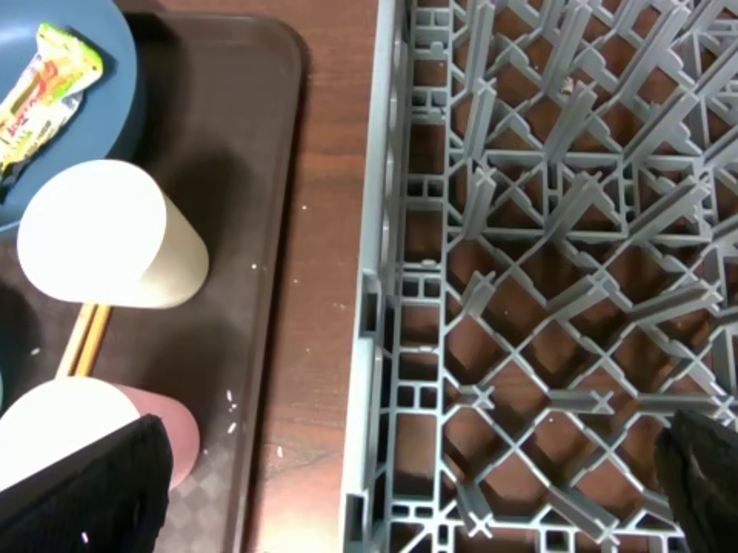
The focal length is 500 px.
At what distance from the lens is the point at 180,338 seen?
1.096 ft

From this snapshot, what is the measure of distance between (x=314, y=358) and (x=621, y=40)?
12.40 inches

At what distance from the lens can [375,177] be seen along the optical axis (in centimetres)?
24.1

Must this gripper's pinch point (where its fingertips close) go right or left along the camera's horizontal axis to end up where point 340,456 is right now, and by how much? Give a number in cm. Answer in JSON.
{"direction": "left", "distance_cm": 2.4}

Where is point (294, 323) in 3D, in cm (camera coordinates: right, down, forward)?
(-4.8, 3.1, 33.2)

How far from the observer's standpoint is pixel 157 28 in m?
0.388

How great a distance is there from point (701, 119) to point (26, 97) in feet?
1.507

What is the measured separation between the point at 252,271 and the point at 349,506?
177 millimetres

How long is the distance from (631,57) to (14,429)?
0.430m

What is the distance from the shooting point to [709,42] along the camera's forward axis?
0.337m

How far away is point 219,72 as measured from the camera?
0.379 m

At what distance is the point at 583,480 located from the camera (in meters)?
0.287

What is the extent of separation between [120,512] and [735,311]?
1.047 ft

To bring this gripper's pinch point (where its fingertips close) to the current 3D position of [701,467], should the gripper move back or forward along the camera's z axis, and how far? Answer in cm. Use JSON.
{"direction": "back", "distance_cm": 2.0}

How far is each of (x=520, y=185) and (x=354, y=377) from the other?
7.03 inches

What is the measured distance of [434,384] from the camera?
29.7 centimetres

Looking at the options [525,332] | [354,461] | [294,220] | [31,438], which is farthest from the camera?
[294,220]

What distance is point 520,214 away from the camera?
324 millimetres

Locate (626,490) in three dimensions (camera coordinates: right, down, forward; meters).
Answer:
(0.152, 0.127, 0.282)

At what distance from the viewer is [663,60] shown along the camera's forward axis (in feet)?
1.098

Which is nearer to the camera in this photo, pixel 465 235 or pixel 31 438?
pixel 31 438

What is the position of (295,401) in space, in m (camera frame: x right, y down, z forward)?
(-0.045, 0.079, 0.319)

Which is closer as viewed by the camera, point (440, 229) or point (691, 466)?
point (691, 466)

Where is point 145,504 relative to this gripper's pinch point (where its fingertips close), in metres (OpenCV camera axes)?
(-0.047, 0.006, -0.003)

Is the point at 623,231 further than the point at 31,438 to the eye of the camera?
Yes

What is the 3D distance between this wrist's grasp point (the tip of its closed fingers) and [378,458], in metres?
0.209

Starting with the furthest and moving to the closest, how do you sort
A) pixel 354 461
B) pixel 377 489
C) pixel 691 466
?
pixel 377 489, pixel 354 461, pixel 691 466
